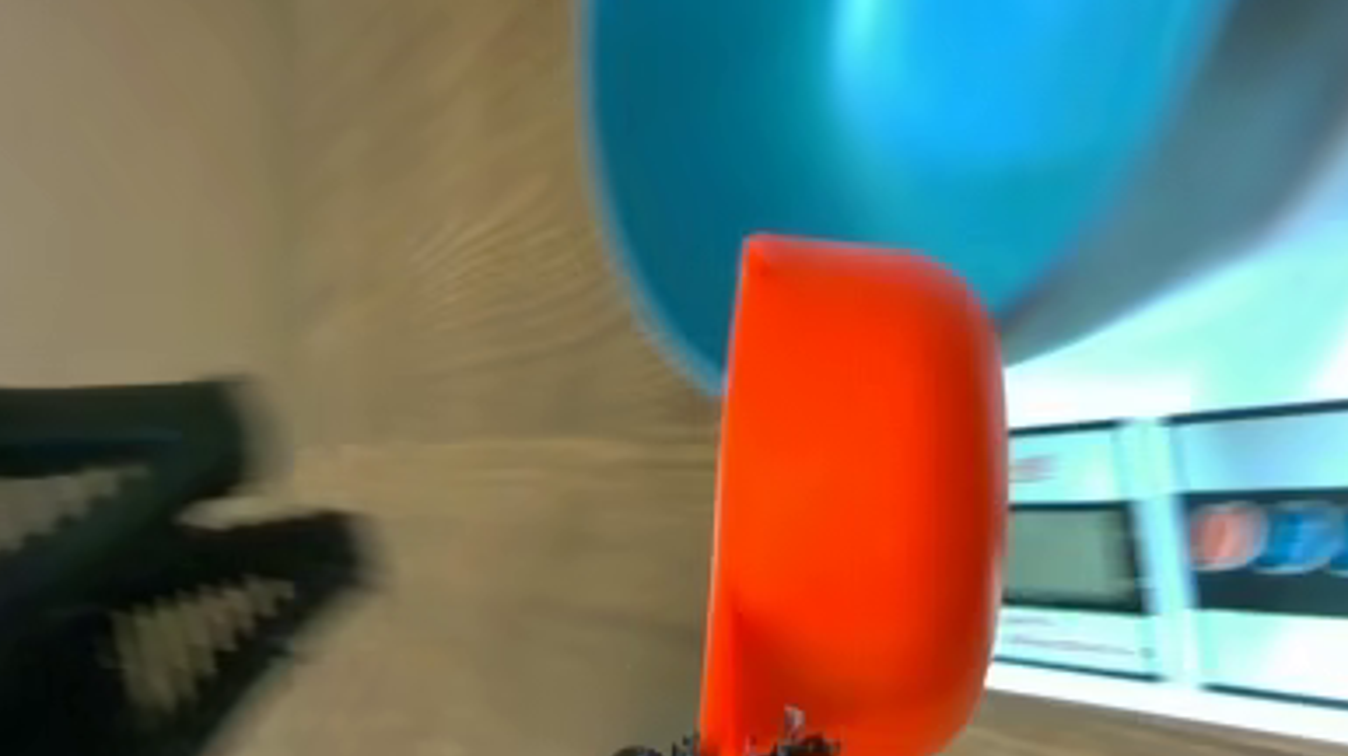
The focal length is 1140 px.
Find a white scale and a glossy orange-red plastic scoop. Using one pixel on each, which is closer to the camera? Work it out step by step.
White scale: at (1321, 561), depth ~ 20.4 cm
Glossy orange-red plastic scoop: at (863, 435), depth ~ 10.6 cm
Comparison: 10.6 < 20.4
Closer: glossy orange-red plastic scoop
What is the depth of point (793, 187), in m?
0.262
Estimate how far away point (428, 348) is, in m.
0.622
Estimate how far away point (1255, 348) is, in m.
0.210
